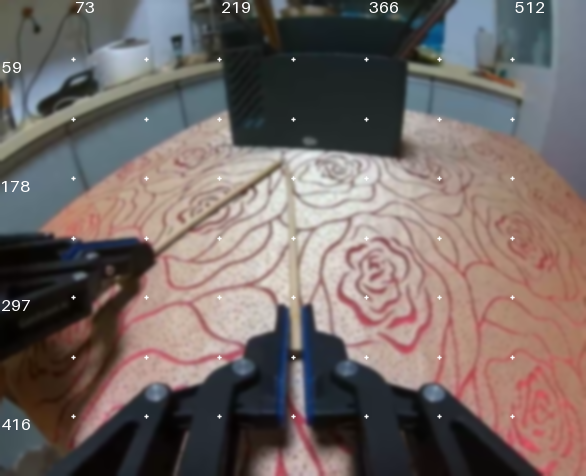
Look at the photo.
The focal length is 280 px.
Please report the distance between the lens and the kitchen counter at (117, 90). about 56.0 cm
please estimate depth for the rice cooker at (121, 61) about 77.2 cm
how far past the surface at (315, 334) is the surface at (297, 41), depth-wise about 17.0 cm
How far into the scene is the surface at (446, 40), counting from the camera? about 107.0 cm
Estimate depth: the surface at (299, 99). about 28.0 cm
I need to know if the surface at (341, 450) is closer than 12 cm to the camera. yes
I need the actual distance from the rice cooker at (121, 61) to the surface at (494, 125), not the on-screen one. about 149.4 cm
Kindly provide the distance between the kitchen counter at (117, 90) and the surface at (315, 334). about 79.5 cm
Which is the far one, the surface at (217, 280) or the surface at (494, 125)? the surface at (494, 125)
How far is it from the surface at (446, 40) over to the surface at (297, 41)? about 144.3 cm
